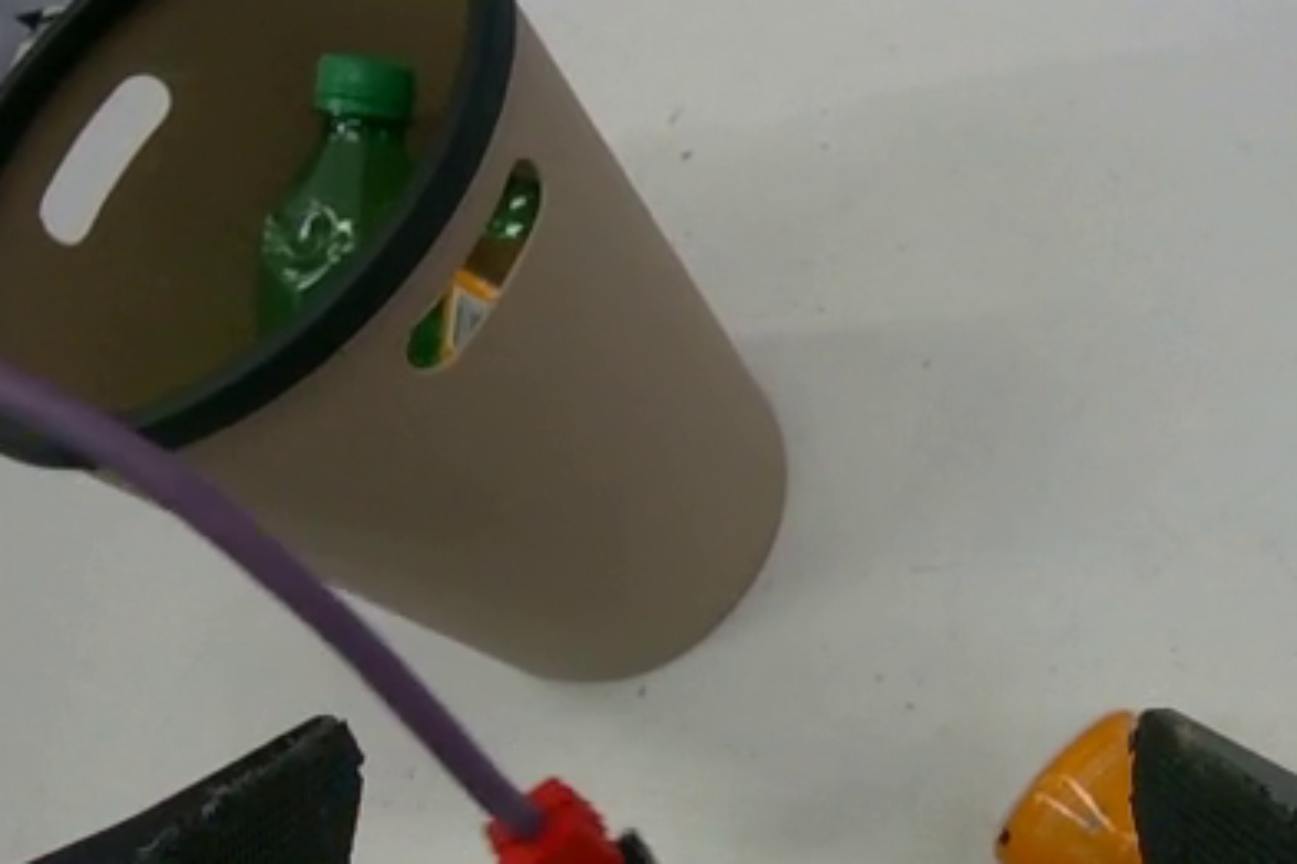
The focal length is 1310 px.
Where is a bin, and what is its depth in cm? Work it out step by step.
Position in the image: (557, 501)
Opposite edges: (49, 31), (784, 465)
Size in the image = √((784 - 49)² + (465 - 31)²) = 854 px
Actual size ≈ 28.4 cm
Distance from the camera = focal length · actual size / size in the image = 1310 · 28.4 / 854 = 43.6 cm
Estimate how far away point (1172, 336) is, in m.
0.486
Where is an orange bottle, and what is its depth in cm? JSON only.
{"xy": [1067, 842], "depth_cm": 37.5}
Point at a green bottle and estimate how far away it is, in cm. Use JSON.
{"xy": [358, 170], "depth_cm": 40.3}
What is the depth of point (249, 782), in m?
0.117
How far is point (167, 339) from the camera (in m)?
0.433
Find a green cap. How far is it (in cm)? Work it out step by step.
Position in the image: (358, 87)
Opposite edges: (315, 80), (414, 91)
Size in the image = √((414 - 315)² + (91 - 80)²) = 100 px
Actual size ≈ 3.0 cm
Distance from the camera = focal length · actual size / size in the image = 1310 · 3.0 / 100 = 39.3 cm
